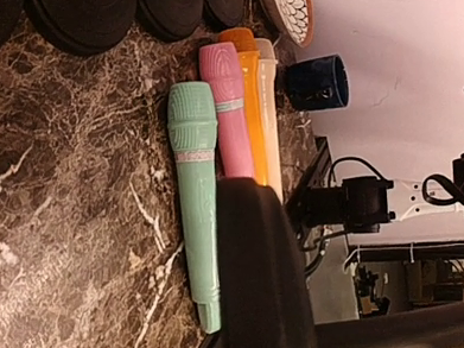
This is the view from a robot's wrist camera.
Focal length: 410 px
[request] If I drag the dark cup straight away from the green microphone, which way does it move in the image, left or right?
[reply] right
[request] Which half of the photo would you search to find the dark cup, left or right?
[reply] right
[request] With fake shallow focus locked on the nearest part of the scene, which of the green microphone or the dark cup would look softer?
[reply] the dark cup
